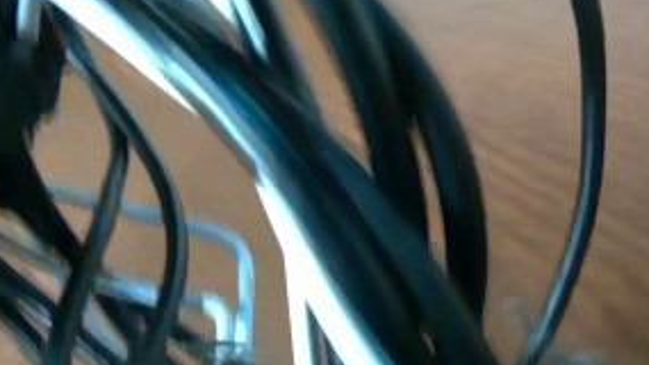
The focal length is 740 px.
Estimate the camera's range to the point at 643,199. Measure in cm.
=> Roughly 34 centimeters.
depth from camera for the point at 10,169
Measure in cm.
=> I'd estimate 14 centimeters.
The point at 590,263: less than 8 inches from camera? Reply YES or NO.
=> NO
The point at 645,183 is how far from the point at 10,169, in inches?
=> My estimate is 11 inches.
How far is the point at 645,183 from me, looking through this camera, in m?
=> I'd estimate 0.34 meters.
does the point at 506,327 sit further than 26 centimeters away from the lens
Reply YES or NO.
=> YES
